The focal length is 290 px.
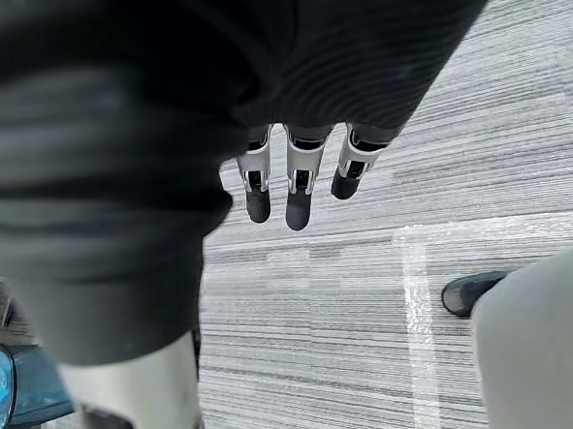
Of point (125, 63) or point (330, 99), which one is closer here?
point (125, 63)

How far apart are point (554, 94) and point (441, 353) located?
44.9 centimetres

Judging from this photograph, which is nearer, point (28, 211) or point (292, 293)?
point (28, 211)

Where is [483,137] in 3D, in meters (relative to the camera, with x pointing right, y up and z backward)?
(0.328, 0.129, -0.506)

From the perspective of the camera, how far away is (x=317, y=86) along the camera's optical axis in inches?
2.79

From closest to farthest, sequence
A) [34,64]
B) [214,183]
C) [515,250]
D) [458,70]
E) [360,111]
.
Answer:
1. [34,64]
2. [214,183]
3. [360,111]
4. [515,250]
5. [458,70]

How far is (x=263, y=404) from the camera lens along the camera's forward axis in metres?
0.56

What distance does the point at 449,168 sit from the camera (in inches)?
20.34

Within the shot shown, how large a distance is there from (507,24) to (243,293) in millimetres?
708

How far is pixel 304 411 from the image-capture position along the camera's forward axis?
52.8 centimetres

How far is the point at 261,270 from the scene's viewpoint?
2.082 ft

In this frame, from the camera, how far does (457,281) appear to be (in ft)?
1.53

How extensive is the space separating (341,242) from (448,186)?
206mm

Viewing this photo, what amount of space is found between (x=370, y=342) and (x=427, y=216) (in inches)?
9.53

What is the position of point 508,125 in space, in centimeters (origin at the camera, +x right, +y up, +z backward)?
(36.2, 14.5, -49.5)

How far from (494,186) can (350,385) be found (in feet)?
1.36

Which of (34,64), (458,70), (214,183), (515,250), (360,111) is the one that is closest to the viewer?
(34,64)

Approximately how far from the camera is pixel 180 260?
0.06 metres

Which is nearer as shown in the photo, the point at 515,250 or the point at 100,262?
the point at 100,262

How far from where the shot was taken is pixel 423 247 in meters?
0.51

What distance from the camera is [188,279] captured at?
0.200ft

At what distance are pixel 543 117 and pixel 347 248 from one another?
0.37m

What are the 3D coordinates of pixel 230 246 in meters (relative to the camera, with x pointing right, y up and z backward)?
(-0.134, -0.077, -0.687)
